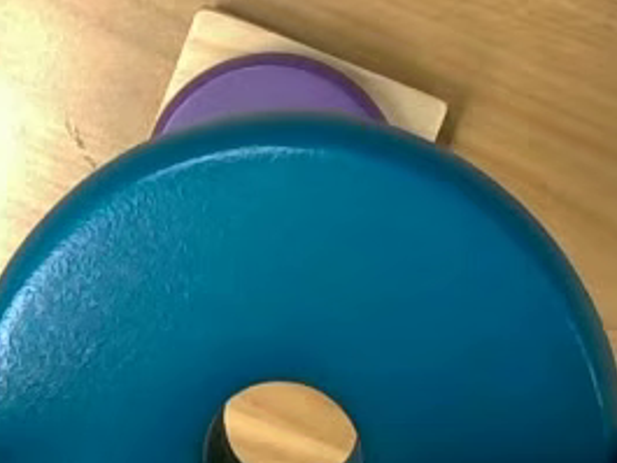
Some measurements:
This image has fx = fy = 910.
more remote of the surface at <552, 340> and the surface at <569, 70>: surface at <569, 70>
which farther the surface at <487, 108> or the surface at <101, 366>: surface at <487, 108>
true distance the surface at <101, 366> to the surface at <569, 70> (centimeters): 24
estimated depth of the surface at <250, 287> (centimeters): 8
depth of the surface at <159, 245> (centimeters): 8
the surface at <103, 180> camera distance (centimeters): 8
